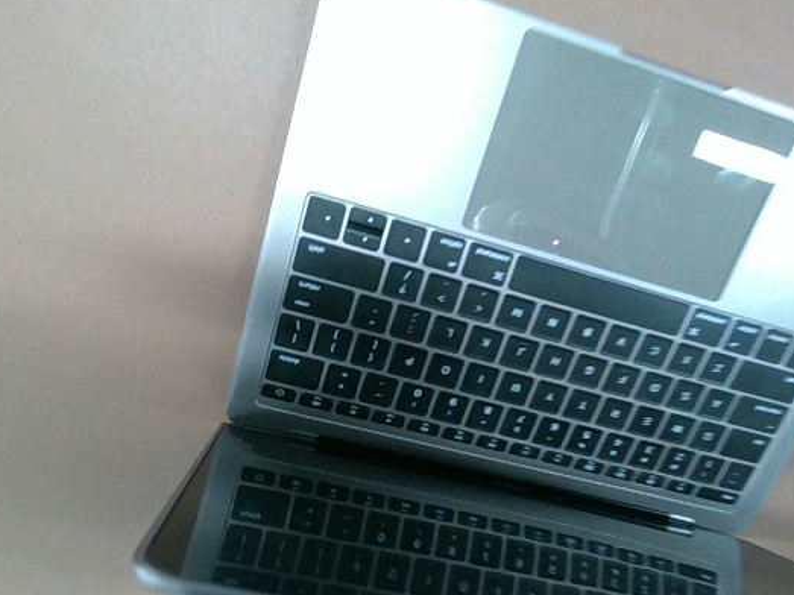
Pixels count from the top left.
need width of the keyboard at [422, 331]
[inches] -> 4.0 inches
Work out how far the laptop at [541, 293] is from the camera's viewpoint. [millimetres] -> 279 millimetres
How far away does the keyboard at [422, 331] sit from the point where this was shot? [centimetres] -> 28.2 centimetres
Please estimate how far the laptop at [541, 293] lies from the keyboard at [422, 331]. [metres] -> 0.059 metres
